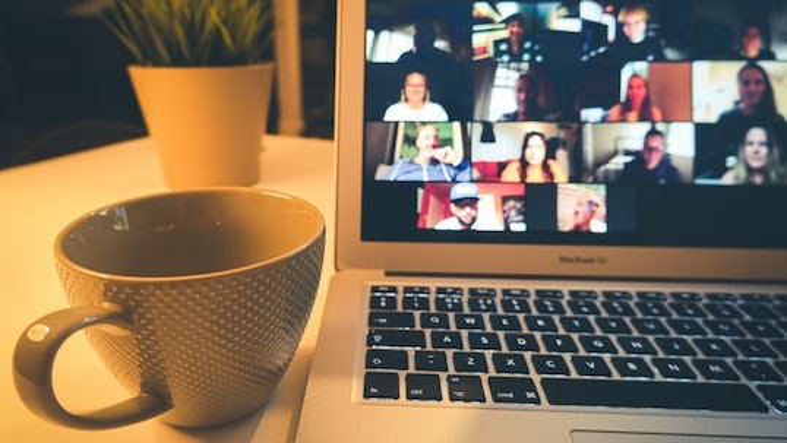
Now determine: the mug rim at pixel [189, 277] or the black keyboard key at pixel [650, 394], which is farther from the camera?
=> the black keyboard key
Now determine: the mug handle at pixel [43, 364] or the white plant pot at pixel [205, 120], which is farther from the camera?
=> the white plant pot
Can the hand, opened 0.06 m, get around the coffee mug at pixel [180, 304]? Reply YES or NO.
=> NO
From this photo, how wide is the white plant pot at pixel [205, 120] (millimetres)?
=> 110 mm
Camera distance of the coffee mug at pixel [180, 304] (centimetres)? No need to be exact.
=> 28 cm
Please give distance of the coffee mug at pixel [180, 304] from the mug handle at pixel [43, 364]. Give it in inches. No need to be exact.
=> 2 in
